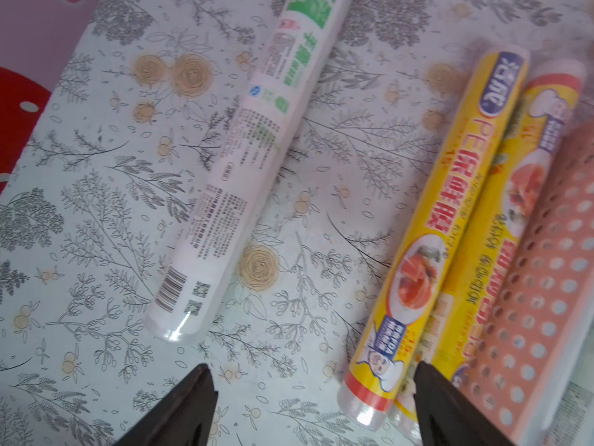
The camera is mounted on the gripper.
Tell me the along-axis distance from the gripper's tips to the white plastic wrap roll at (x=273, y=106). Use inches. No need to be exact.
6 inches from the fingertips.
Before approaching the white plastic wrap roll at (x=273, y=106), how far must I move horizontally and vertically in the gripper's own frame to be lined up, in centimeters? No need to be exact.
Move the gripper 3 centimeters to the left and 8 centimeters up.
